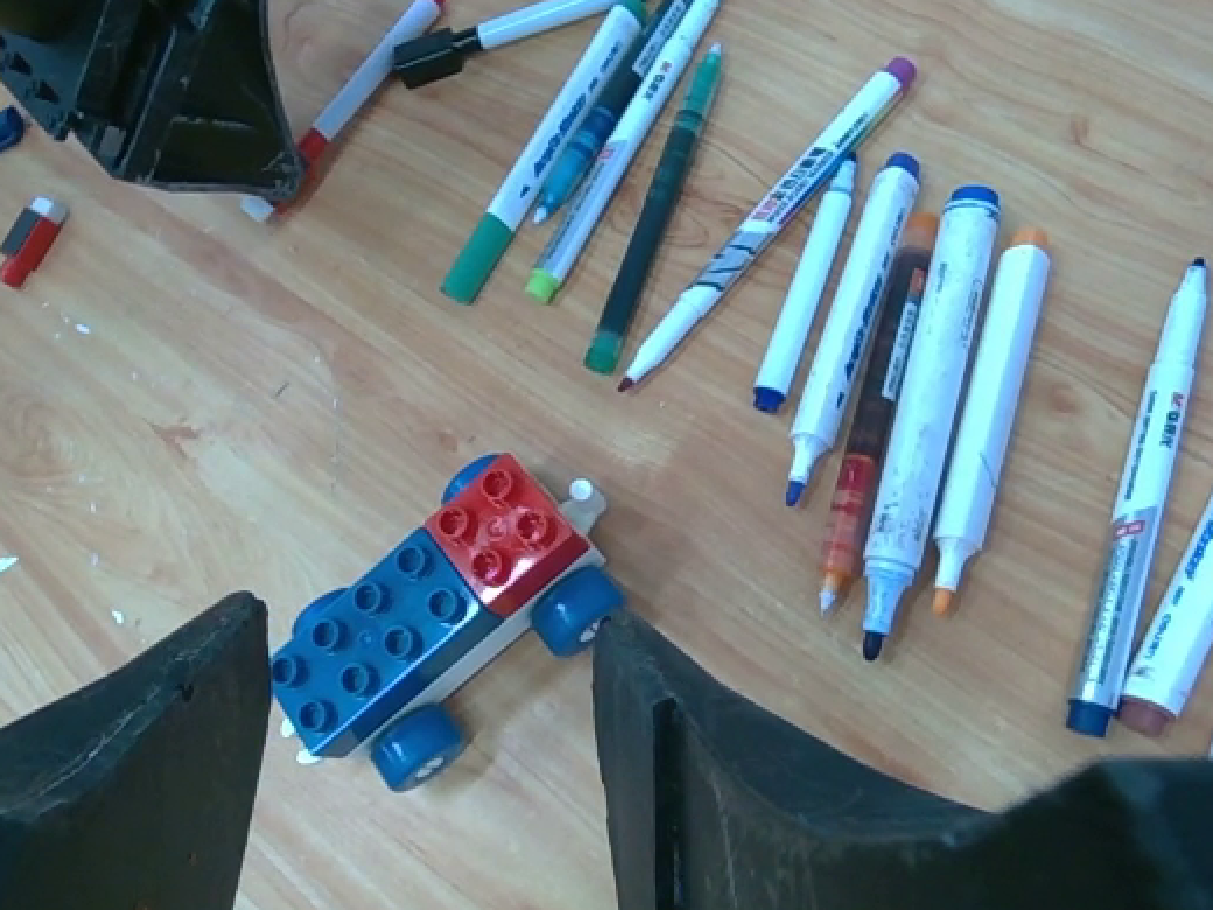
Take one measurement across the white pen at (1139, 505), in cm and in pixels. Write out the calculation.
Real size ≈ 12.9 cm
Opposite edges: (1088, 732), (1195, 259)
Apparent size = √((1195 − 1088)² + (732 − 259)²) = 485 px
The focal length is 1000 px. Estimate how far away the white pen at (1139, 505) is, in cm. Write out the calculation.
Distance = focal length × real size / apparent size = 1000 × 12.9 / 485 = 26.6 cm
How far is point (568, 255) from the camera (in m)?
0.332
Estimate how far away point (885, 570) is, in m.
0.268
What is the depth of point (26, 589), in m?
0.389
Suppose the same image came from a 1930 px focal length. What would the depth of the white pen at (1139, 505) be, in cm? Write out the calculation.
Distance = focal length × real size / apparent size = 1930 × 12.9 / 485 = 51.3 cm
